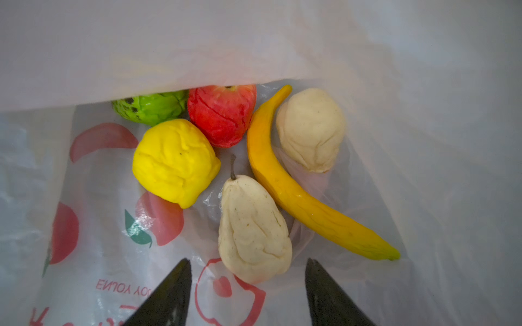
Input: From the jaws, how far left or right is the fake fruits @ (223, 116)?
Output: Left: 20 millimeters.
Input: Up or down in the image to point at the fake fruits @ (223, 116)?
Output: Up.
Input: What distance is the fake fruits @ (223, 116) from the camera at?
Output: ~156 millimeters.
